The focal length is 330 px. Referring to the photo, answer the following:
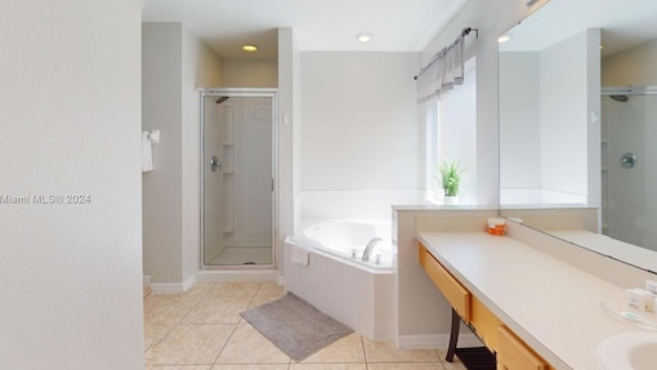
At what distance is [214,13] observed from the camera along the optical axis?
295 centimetres

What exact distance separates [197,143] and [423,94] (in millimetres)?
2292

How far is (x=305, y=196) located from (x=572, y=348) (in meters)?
3.12

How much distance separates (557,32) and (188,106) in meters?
2.92

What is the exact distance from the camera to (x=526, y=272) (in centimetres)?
129

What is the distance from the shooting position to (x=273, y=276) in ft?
11.1

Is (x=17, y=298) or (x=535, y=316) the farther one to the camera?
(x=535, y=316)

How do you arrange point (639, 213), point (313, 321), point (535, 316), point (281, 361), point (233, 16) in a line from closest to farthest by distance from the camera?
point (535, 316), point (639, 213), point (281, 361), point (313, 321), point (233, 16)

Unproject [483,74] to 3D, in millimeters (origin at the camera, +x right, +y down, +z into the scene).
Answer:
(1049, -742, 2262)

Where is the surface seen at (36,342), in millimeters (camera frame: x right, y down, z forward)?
(-454, 246, 523)

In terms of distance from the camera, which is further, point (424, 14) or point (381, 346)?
point (424, 14)

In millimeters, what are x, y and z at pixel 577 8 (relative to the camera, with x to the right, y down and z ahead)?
(1065, -750, 1434)

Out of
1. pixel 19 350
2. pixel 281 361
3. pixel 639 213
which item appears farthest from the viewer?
pixel 281 361

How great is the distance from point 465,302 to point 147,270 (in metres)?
2.87

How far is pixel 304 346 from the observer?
2.14 metres

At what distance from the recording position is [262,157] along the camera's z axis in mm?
3596

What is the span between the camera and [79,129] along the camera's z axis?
2.11 feet

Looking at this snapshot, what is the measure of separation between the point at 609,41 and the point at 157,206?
331cm

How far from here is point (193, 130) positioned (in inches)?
132

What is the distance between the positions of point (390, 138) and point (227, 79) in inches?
83.1

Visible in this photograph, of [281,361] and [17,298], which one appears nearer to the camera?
[17,298]

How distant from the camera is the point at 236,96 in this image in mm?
3549

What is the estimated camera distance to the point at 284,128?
3.19 metres
